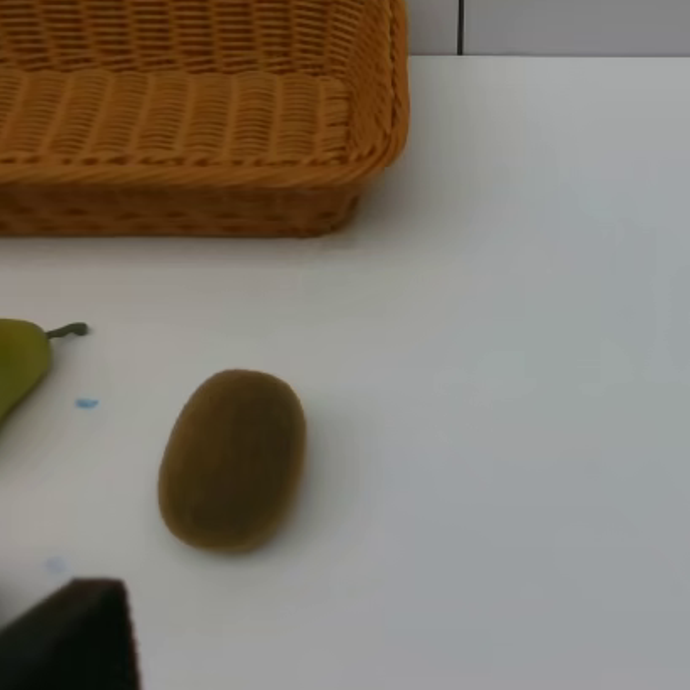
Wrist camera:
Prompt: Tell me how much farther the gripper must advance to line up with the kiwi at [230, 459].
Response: 26.9 centimetres.

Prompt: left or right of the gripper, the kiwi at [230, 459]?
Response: Left.

